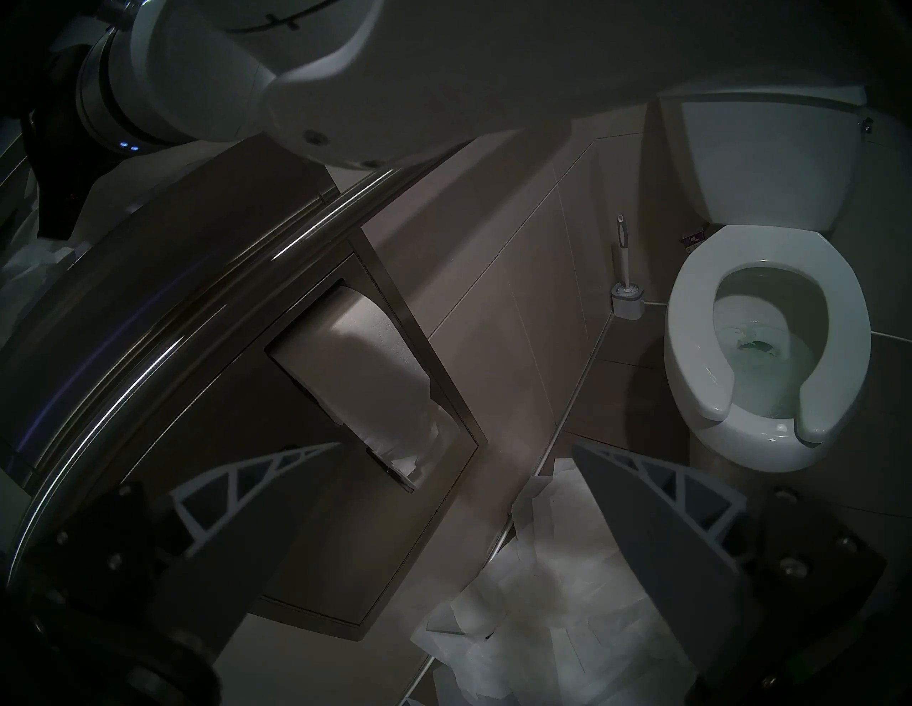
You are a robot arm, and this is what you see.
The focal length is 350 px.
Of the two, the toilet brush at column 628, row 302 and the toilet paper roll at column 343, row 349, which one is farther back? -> the toilet brush
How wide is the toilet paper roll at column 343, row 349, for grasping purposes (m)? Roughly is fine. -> 0.12 meters
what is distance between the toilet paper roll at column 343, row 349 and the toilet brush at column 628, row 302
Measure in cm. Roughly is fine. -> 114 centimeters
